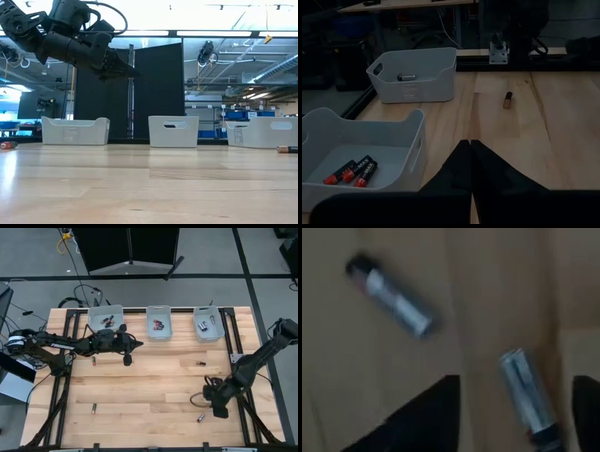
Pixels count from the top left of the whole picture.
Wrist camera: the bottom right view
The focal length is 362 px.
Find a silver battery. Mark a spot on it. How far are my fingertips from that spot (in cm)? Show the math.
Where the fingertips would meet: pixel (519, 385), depth ≈ 10.9 cm
Silver battery: pixel (528, 404), depth ≈ 14.3 cm
Ahead = object depth − fingertip depth = 14.3 − 10.9 = 3.4 cm
Right of the fingertips ≈ 0.7 cm
Down from the fingertips ≈ 1.3 cm
Total distance = √(ahead² + right² + down²) = √(3.4² + 0.7² + 1.3²) = 3.7 cm
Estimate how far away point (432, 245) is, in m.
0.159
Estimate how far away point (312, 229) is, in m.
0.179
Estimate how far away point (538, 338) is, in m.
0.150
